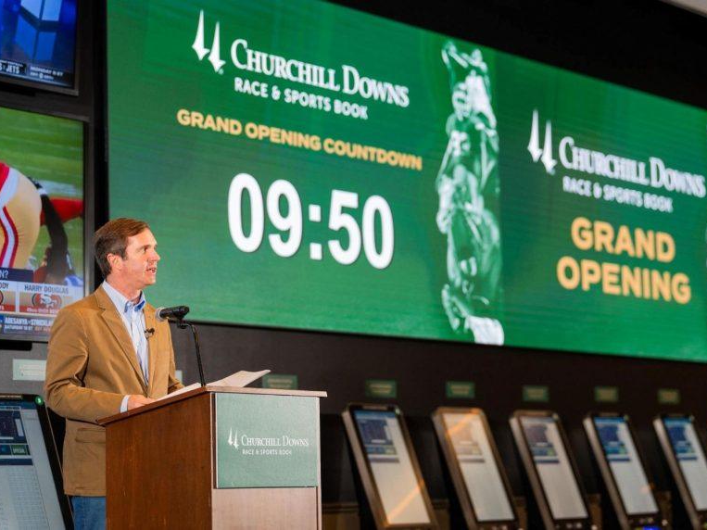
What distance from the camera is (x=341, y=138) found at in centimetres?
587

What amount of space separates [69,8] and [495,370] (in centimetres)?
303

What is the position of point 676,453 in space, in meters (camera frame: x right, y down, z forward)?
(2.00, 1.17, 7.02)

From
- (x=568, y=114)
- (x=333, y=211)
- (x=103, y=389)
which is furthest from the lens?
(x=568, y=114)

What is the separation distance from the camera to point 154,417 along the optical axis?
126 inches

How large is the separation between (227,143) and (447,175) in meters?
1.40

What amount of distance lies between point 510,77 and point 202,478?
4.37 metres

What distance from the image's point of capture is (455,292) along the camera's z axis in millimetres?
6129

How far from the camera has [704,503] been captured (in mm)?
6937

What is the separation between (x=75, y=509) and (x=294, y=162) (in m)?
2.40

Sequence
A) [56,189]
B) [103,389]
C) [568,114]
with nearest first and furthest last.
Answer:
[103,389] → [56,189] → [568,114]

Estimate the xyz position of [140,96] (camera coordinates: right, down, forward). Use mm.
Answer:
(-961, -759, 5144)

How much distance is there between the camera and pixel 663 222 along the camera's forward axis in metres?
7.41

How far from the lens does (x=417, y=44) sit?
632 cm

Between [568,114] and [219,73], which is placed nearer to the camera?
[219,73]

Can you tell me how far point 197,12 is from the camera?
5447mm

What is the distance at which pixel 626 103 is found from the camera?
7.40 m

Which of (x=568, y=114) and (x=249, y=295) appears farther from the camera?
(x=568, y=114)

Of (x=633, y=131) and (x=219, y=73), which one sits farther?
(x=633, y=131)

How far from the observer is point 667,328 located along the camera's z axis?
7.24m

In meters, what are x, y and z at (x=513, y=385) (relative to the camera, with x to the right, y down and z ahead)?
(0.92, 0.69, 6.50)

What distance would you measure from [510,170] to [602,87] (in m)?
1.13

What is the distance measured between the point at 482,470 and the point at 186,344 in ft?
5.88
